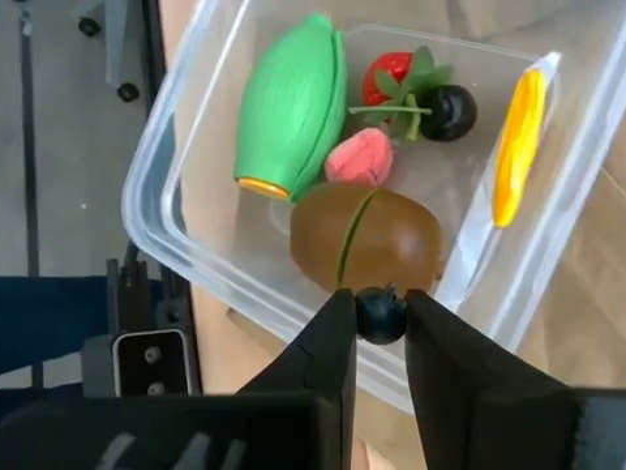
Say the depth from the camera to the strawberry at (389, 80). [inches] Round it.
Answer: Approximately 7in.
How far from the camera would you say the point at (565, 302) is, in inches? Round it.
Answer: Approximately 6in.
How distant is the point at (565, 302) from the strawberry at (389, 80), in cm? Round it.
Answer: Approximately 11cm.
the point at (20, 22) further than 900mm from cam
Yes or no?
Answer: Yes.
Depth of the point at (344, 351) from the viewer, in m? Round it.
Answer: Approximately 0.07m.
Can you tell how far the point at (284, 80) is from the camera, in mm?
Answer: Approximately 185mm.
